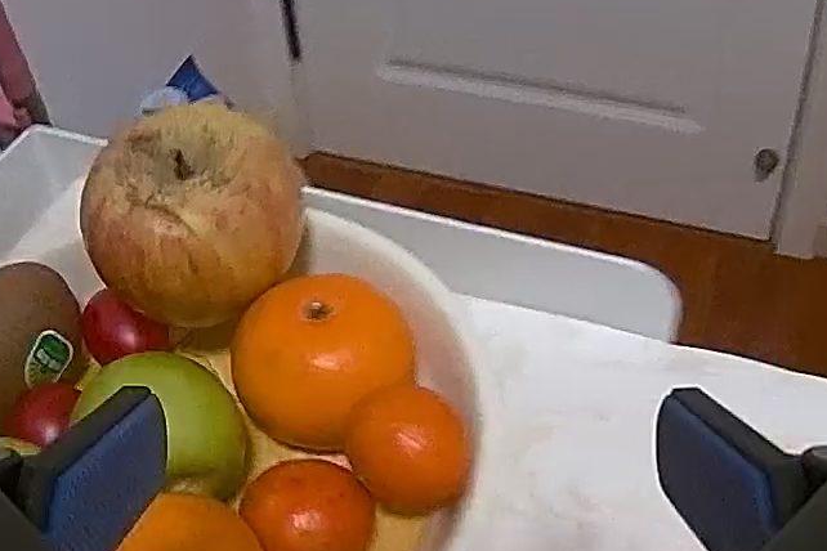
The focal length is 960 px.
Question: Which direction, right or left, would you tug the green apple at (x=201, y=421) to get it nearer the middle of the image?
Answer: right

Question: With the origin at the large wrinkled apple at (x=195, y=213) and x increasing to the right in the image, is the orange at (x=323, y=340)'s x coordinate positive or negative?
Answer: positive

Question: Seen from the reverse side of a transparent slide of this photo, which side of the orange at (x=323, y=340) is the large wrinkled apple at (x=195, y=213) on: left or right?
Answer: right

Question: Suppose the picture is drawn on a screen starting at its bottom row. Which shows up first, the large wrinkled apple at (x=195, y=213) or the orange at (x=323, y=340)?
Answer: the orange

